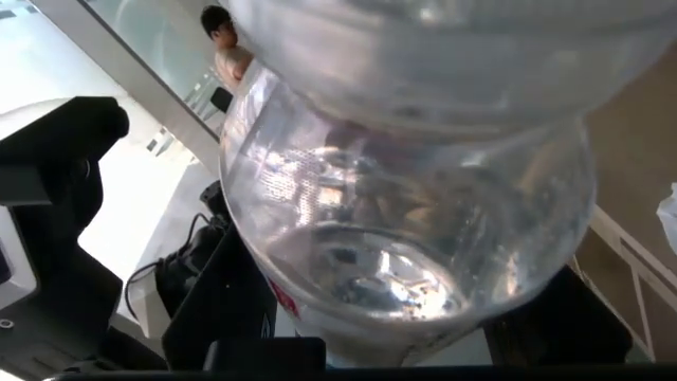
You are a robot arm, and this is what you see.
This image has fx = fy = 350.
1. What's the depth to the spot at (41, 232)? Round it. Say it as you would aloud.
Eight inches.
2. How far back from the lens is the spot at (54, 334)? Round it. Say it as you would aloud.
Nine inches.
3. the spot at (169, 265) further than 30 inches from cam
Nope.
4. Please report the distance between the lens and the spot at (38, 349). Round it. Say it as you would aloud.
Nine inches.
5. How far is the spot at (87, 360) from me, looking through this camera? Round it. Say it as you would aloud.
Ten inches.
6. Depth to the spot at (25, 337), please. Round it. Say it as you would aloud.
Nine inches.
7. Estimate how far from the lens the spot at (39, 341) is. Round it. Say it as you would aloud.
Nine inches.
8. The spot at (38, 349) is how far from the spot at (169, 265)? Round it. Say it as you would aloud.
Sixteen inches.
